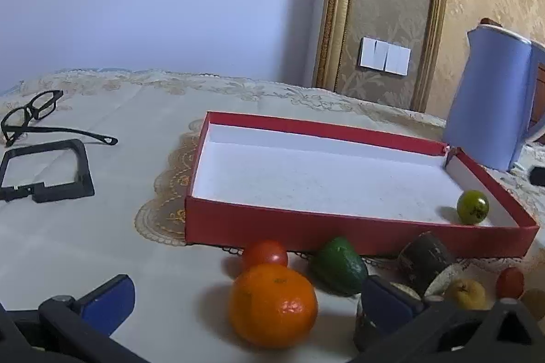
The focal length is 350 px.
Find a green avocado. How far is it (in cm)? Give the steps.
Pixel: (338, 266)
Opposite edges: (323, 284), (358, 254)
Span in pixels = sqrt((358 - 323)**2 + (284 - 254)**2) = 46 px
Actual span ~ 2.7 cm
Depth = focal length * actual span / span in pixels = 350 * 2.7 / 46 = 20.5 cm
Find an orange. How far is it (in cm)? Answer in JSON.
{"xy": [273, 305], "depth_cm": 14.6}
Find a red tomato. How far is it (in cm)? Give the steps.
Pixel: (264, 254)
Opposite edges: (241, 258), (286, 251)
Span in pixels = sqrt((286 - 241)**2 + (258 - 251)**2) = 46 px
Actual span ~ 2.6 cm
Depth = focal length * actual span / span in pixels = 350 * 2.6 / 46 = 19.8 cm
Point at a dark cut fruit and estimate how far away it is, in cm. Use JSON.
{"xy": [428, 259], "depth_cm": 19.1}
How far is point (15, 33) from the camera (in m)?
0.798
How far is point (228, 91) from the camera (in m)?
0.586
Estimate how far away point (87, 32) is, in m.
0.848
